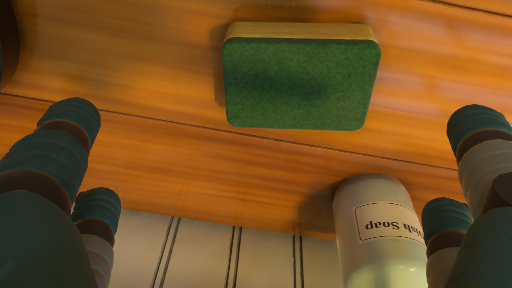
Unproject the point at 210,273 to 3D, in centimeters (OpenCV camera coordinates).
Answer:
(-4.3, 12.3, 33.5)

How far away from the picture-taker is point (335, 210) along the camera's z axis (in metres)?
0.314

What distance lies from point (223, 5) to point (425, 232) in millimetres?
175

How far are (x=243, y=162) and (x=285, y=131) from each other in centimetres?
5.2

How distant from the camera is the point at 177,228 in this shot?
0.367 m

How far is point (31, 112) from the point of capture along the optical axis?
0.953 ft

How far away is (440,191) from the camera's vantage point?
324mm

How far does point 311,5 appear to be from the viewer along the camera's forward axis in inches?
8.65

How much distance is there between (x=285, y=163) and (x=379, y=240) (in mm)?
99

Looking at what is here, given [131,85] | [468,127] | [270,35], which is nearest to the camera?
[468,127]

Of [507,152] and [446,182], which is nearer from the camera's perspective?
[507,152]

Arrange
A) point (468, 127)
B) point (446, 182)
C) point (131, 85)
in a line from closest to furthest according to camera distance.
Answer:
point (468, 127), point (131, 85), point (446, 182)

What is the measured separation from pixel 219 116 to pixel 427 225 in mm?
188

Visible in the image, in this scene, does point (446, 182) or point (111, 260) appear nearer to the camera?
point (111, 260)

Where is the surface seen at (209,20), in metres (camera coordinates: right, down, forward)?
(-0.030, -0.081, 0.230)

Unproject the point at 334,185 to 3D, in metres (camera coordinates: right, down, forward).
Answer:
(0.073, 0.039, 0.327)

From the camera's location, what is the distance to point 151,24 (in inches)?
9.22

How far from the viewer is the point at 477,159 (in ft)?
0.285

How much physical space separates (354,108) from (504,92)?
0.382ft

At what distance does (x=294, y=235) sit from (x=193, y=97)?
0.198m

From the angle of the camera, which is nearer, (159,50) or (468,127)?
(468,127)

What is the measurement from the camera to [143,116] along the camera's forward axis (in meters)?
0.287

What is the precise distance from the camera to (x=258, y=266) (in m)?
0.349
